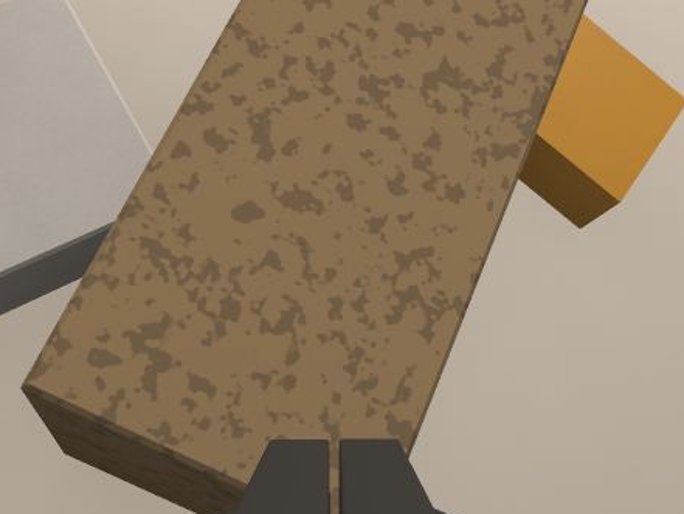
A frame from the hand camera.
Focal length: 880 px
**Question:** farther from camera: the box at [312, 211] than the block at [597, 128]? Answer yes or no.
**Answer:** No.

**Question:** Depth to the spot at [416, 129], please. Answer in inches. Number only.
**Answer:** 5.1

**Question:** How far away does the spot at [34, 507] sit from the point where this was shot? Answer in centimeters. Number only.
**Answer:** 18.9

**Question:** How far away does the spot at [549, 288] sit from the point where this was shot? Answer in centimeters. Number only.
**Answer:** 23.5

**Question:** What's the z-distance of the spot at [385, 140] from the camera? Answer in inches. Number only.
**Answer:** 5.1

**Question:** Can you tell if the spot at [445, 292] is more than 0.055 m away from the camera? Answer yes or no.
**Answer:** Yes.

